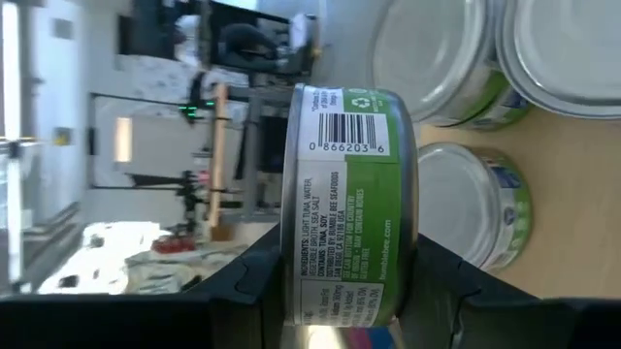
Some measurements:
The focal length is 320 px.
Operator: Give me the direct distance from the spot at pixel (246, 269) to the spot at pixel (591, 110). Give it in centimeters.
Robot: 11.3 centimeters
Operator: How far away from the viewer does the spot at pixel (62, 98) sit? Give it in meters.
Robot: 3.259 meters
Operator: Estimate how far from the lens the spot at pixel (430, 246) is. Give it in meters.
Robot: 0.082 meters
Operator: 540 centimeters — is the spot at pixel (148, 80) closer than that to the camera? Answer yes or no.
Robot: Yes
